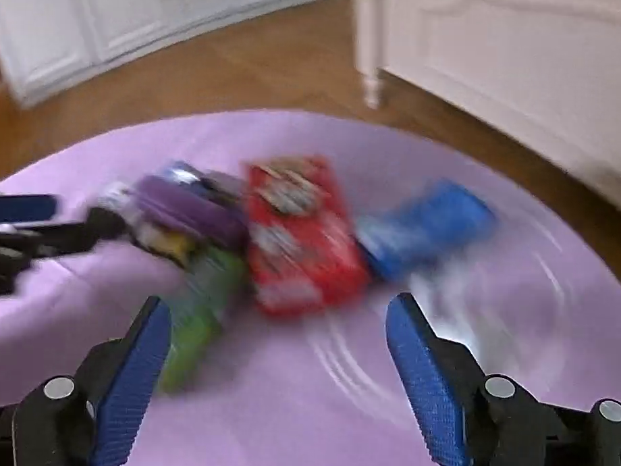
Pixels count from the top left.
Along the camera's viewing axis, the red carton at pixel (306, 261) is 8.0 in out.
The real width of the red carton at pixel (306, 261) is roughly 2.1 in.
